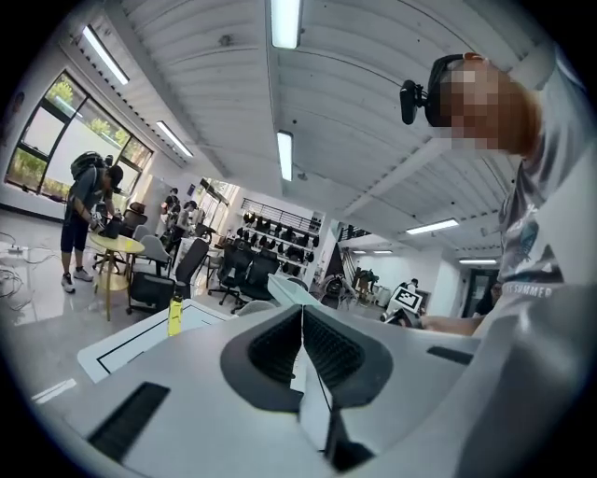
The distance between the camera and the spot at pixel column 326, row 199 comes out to three hundred sixty-seven centimetres.
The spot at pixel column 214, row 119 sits one hundred eighty-one centimetres from the camera.
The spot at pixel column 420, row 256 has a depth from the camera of four hundred five centimetres.
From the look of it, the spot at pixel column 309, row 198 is three hundred eighty-eight centimetres from the camera.
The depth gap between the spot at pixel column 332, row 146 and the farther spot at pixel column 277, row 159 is seventy-four centimetres.
